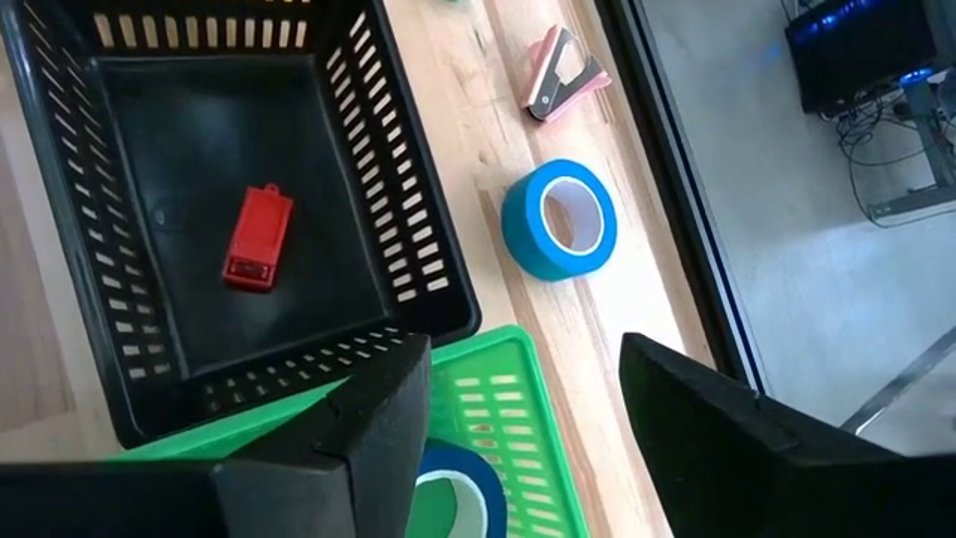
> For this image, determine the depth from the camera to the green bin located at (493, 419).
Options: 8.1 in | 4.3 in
8.1 in
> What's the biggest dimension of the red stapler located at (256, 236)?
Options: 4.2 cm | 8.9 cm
4.2 cm
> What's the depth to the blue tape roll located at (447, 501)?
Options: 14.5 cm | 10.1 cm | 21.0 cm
21.0 cm
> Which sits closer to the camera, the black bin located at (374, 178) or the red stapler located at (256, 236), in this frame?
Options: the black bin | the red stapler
the red stapler
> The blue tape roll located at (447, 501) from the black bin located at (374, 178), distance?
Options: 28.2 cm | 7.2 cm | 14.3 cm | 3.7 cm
14.3 cm
